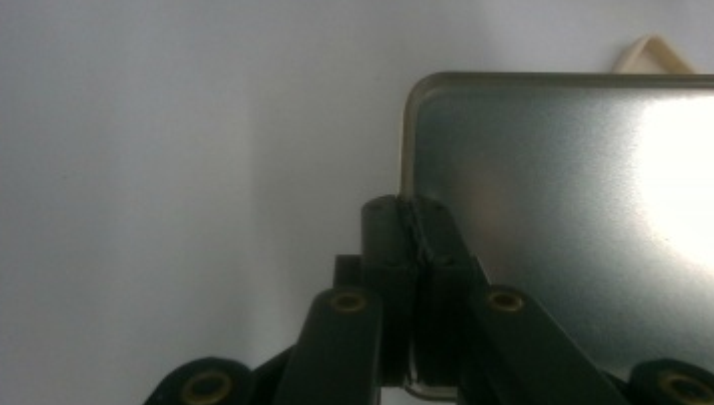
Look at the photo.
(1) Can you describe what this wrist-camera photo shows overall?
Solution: A dark gripper reaches in from the bottom of the view, its fingers close together at the left edge of a shiny metallic tray-like object with rounded corners. The object rests on a plain pale surface and reflects a bright glare on its right side. Part of a small beige object peeks out behind its top edge.
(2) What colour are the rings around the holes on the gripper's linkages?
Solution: Brassy gold
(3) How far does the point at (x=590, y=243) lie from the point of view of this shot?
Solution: Around 10.6 cm
